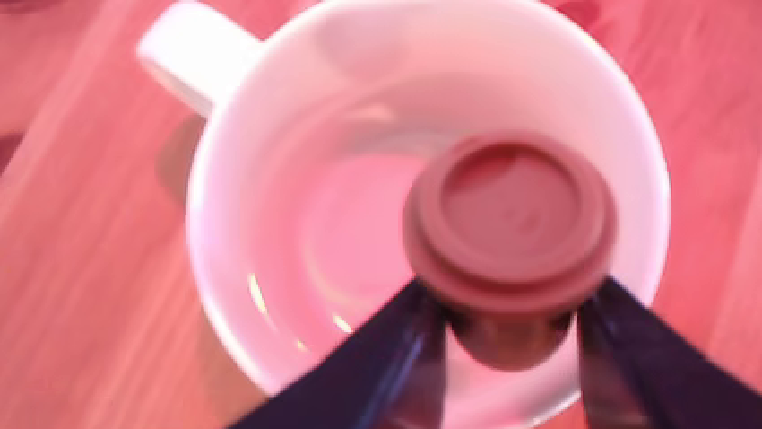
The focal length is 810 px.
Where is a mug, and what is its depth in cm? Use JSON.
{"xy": [329, 113], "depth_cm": 17.4}
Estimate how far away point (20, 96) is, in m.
0.214
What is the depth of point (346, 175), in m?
0.210
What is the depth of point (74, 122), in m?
0.214
